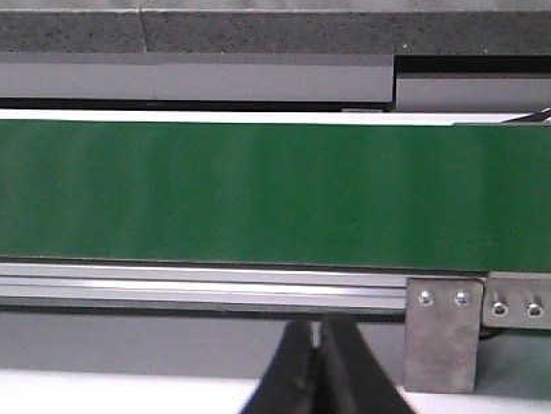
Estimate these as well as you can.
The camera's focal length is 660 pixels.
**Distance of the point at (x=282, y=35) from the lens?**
561 millimeters.

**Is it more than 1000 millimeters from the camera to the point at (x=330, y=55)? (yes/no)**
No.

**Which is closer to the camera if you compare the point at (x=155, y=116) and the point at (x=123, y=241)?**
The point at (x=123, y=241).

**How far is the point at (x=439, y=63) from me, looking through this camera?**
579 millimeters.

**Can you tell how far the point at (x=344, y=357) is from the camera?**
96 millimeters.

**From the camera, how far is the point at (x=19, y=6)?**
593 millimeters.

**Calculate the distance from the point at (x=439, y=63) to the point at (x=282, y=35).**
144 millimeters.

